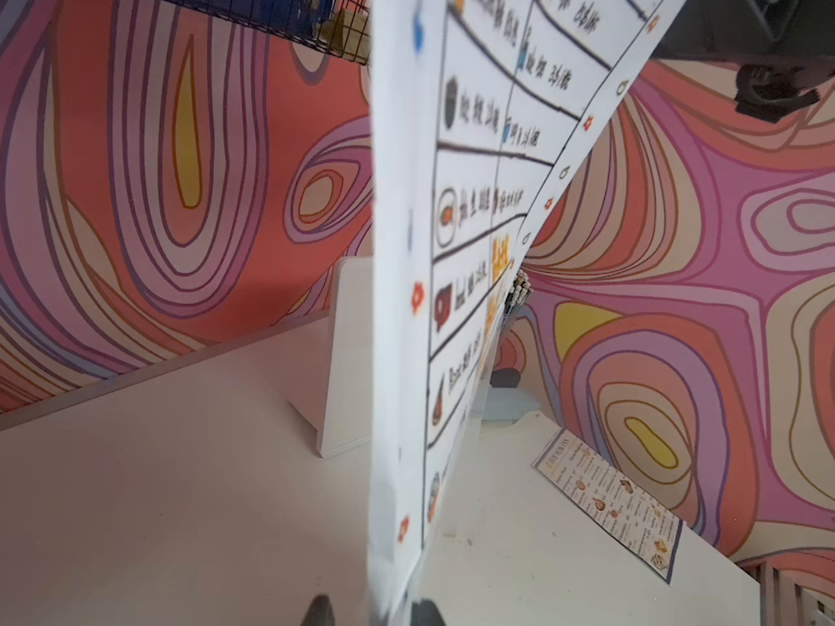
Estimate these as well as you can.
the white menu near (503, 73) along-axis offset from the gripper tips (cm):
3.4
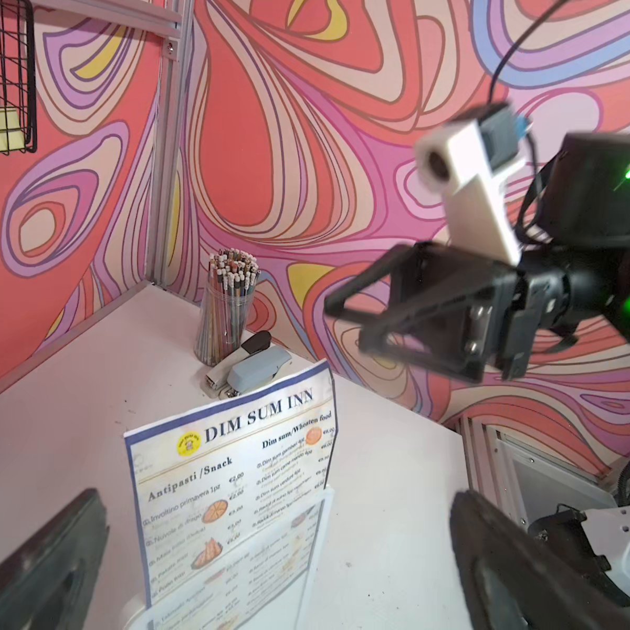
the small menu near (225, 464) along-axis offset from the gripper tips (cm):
8.8
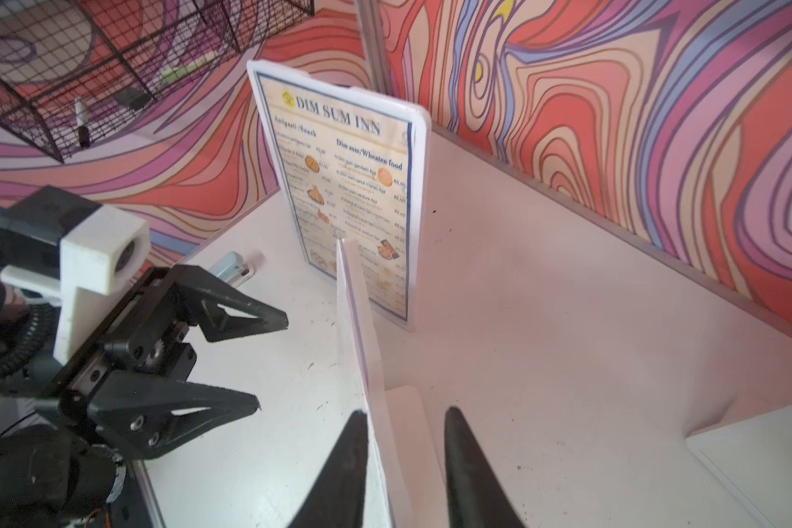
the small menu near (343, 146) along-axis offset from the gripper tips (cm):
28.0
